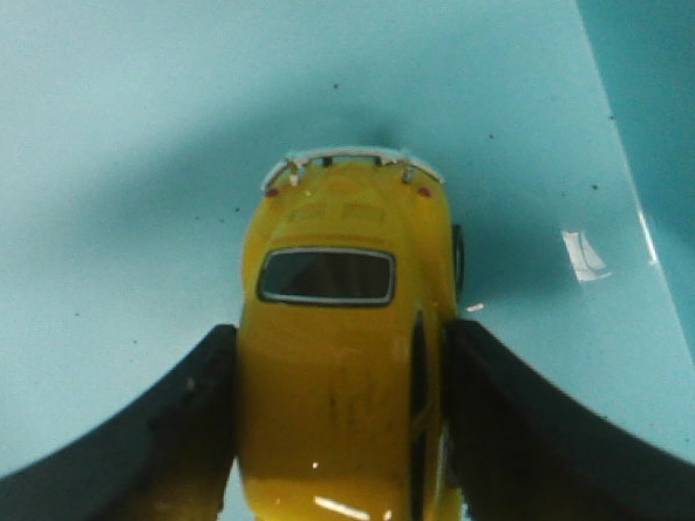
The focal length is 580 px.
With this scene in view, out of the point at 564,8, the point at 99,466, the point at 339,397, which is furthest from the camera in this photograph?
the point at 564,8

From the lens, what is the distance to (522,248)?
0.158 meters

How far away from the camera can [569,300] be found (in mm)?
160

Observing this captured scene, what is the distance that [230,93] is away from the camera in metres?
0.151

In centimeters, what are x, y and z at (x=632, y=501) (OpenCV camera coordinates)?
(2.7, 2.3, 5.7)

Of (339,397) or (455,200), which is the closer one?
(339,397)

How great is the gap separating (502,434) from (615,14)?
0.111 m

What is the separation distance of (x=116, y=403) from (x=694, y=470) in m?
0.146

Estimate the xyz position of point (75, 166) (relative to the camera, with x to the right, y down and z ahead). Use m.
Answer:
(-0.073, -0.025, 0.155)

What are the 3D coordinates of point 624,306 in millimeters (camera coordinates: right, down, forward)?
(76, 12, 160)

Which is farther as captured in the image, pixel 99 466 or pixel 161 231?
pixel 161 231

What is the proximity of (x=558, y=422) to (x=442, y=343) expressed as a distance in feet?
0.139

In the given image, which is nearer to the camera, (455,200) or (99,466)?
(99,466)

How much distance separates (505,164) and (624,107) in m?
0.032

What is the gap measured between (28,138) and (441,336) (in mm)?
119

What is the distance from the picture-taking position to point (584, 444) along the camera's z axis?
0.072m

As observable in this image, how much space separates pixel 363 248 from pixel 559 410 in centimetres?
4.6

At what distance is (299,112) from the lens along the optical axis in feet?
0.498

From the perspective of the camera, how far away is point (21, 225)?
6.20 inches

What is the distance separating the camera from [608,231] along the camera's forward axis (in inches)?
6.17

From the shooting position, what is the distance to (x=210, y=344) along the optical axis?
0.103 metres

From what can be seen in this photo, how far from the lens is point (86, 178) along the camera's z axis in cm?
15.5

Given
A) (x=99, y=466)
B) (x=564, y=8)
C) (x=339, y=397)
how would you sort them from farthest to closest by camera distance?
(x=564, y=8) → (x=339, y=397) → (x=99, y=466)
